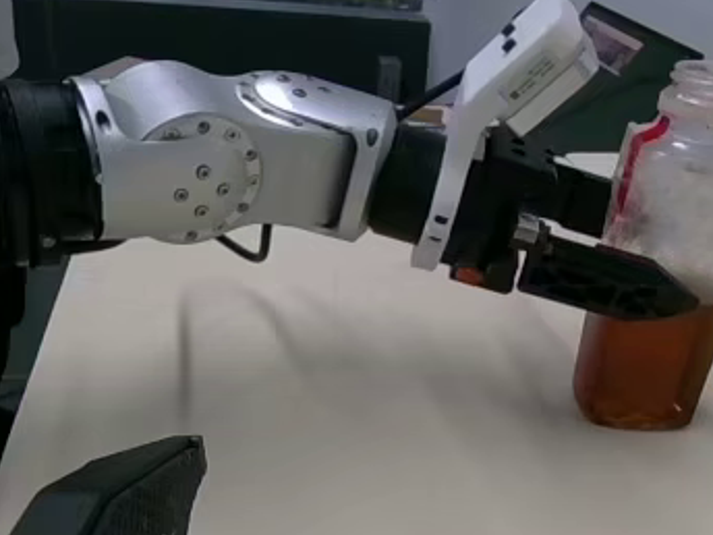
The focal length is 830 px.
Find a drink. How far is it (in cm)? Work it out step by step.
Pixel: (641, 374)
Endpoints: (577, 367), (709, 367)
Span in pixels = 709 - 577 = 132 px
Physical span ~ 5.8 cm
Distance from the camera = focal length * physical span / span in pixels = 830 * 5.8 / 132 = 36.5 cm
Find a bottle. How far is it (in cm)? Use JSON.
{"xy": [695, 171], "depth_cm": 31.2}
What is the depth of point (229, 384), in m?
0.386
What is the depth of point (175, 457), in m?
0.093
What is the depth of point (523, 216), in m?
0.344
